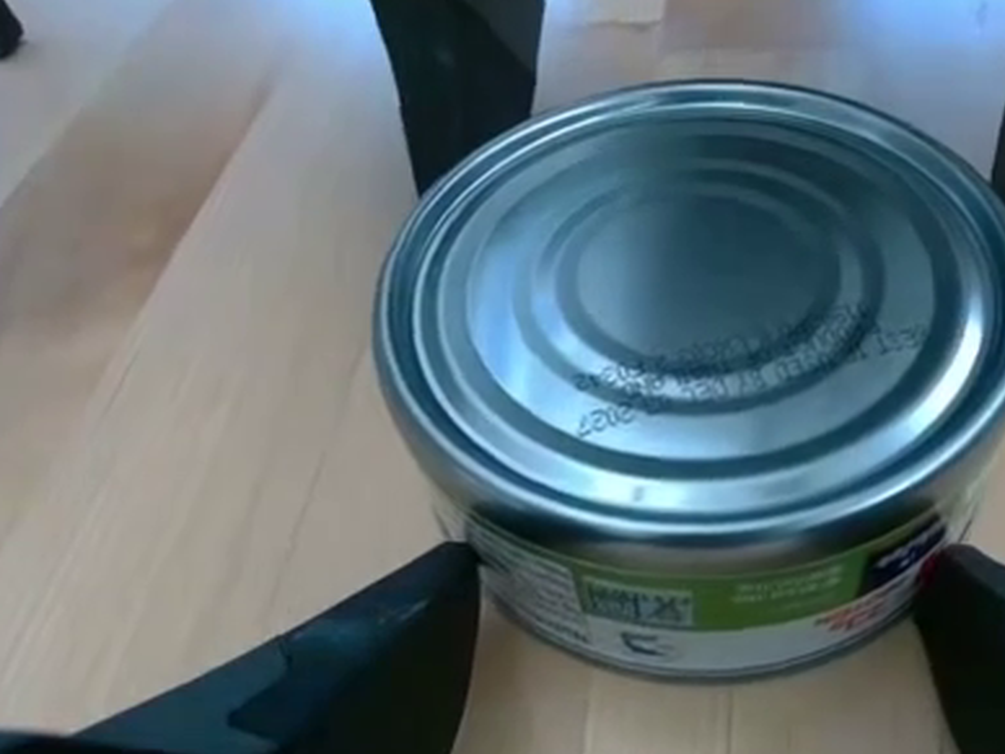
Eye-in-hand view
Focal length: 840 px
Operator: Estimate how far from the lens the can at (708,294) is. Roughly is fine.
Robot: 10 centimeters.
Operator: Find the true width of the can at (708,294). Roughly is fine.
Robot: 7 centimeters.
